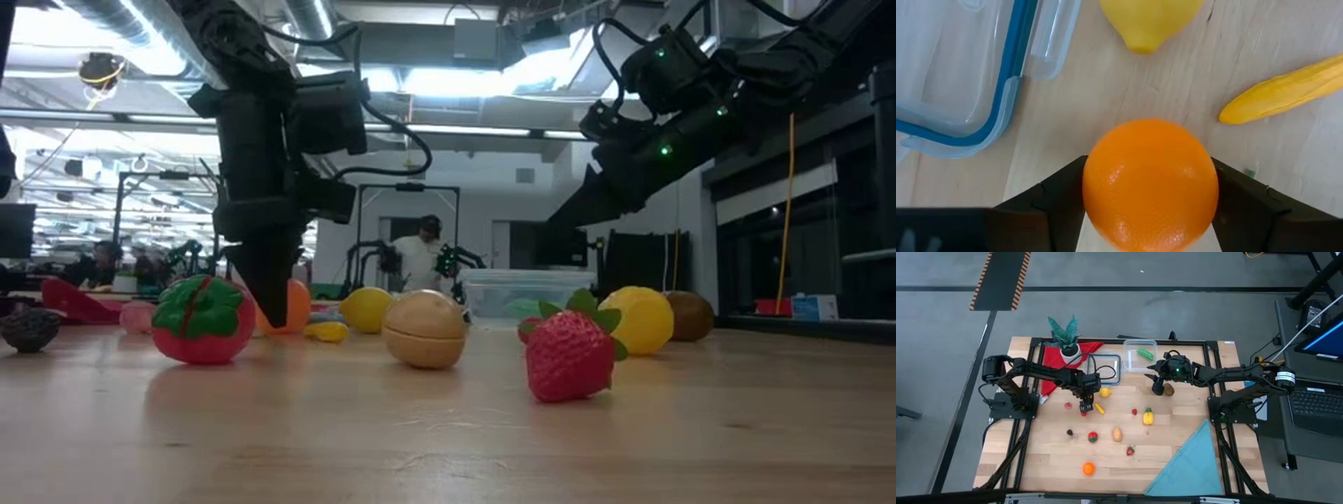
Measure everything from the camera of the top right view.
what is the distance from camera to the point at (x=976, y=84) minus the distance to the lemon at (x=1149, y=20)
About 1 inch further away.
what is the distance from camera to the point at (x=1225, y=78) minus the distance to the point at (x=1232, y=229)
About 1 inch further away.
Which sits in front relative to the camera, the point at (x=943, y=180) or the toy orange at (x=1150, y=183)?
The toy orange at (x=1150, y=183) is closest.
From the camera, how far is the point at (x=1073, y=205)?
It's about 3 inches away.
